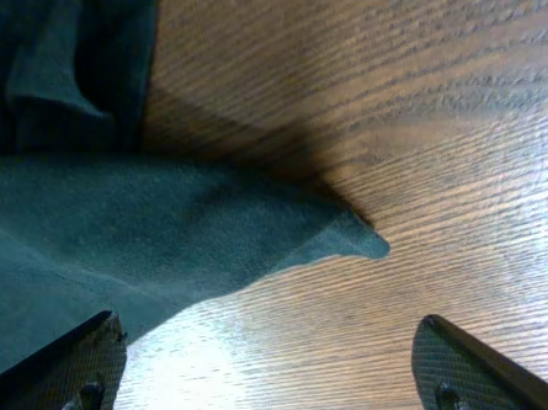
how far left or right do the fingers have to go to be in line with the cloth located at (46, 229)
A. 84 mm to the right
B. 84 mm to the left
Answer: B. 84 mm to the left
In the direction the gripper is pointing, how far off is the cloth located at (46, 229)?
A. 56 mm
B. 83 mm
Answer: A. 56 mm
